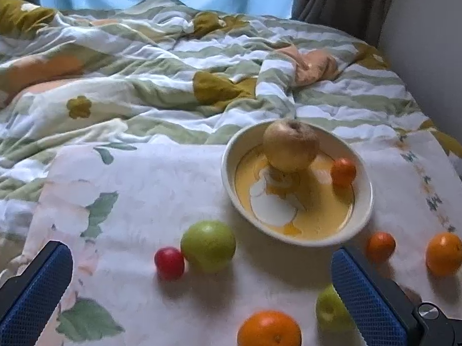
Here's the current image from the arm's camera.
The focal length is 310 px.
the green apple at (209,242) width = 5.2 cm
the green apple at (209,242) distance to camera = 27.9 cm
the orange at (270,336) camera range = 22.2 cm
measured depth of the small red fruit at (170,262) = 28.8 cm
